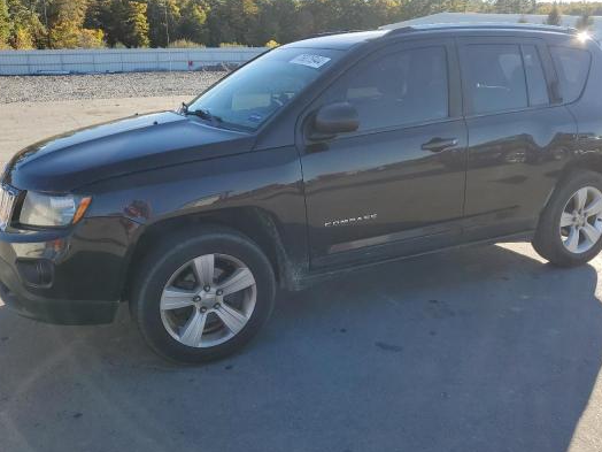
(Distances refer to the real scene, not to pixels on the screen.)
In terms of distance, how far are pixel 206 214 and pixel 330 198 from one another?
0.78 m

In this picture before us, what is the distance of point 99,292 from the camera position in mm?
3326

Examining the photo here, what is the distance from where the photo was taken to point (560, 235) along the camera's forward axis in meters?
4.83

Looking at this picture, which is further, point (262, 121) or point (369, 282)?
point (369, 282)

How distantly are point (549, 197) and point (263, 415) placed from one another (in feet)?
9.58

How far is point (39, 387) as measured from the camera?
3387mm

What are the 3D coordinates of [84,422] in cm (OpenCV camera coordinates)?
(-108, 98, 308)

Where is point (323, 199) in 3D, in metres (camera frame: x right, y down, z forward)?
(0.14, -0.16, 3.74)

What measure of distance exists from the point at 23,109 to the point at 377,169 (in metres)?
15.8

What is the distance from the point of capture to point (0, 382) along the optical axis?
342 cm

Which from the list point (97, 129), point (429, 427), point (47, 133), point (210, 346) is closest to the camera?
point (429, 427)

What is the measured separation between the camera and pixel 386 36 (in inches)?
161

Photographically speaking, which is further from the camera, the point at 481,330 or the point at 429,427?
the point at 481,330

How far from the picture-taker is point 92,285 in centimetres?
330

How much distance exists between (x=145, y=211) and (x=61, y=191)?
45cm

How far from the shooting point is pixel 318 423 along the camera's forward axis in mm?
3041

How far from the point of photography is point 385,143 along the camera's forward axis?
12.8 feet

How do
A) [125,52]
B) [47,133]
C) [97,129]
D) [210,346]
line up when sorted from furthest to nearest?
[125,52] > [47,133] > [97,129] > [210,346]

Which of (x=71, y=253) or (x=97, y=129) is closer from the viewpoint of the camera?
(x=71, y=253)

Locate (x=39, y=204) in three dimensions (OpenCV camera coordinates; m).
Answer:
(-1.42, -0.12, 3.33)

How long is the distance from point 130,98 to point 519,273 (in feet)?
58.2

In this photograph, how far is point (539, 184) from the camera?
4.58 metres

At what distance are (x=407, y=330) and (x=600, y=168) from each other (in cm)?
238
